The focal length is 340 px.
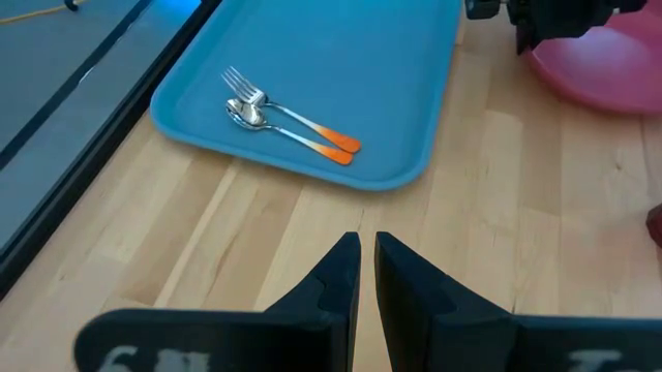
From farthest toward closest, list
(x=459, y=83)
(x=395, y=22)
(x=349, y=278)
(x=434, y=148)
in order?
1. (x=395, y=22)
2. (x=459, y=83)
3. (x=434, y=148)
4. (x=349, y=278)

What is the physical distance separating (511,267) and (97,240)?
0.435 meters

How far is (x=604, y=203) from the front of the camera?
14.81 inches

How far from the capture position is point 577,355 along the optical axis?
3.6cm

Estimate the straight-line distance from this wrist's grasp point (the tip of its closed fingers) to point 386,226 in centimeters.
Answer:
25.9

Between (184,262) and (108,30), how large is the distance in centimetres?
210.0

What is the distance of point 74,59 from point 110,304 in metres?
1.987

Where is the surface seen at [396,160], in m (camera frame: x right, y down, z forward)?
(0.075, -0.034, 0.401)

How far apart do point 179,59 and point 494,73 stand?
43.5 cm

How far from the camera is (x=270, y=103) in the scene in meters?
0.438

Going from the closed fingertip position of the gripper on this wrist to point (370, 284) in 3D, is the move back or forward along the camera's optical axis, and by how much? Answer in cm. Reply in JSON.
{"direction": "forward", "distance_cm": 22.5}

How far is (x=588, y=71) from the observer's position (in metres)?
0.466

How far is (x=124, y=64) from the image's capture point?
1.640 metres

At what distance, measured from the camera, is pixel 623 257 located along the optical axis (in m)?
0.347

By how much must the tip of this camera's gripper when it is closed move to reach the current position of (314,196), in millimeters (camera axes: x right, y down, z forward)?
(-32, -10, 270)

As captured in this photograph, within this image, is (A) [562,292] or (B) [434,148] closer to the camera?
(A) [562,292]

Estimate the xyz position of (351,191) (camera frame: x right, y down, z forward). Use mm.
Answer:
(20, 3, 382)

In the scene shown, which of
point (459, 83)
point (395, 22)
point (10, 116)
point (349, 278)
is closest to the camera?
point (349, 278)

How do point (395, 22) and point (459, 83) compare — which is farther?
point (395, 22)

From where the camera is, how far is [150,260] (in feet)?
1.127

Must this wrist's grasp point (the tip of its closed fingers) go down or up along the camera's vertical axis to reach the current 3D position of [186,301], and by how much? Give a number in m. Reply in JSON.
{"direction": "down", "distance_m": 0.091}

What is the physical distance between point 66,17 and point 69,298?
2310 mm

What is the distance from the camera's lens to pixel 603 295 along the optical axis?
32.9cm

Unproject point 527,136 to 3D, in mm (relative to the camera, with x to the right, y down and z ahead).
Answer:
(243, -66, 419)

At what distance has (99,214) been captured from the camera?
367 mm

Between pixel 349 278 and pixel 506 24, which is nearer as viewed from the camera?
pixel 349 278

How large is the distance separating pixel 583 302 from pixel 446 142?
0.720 feet
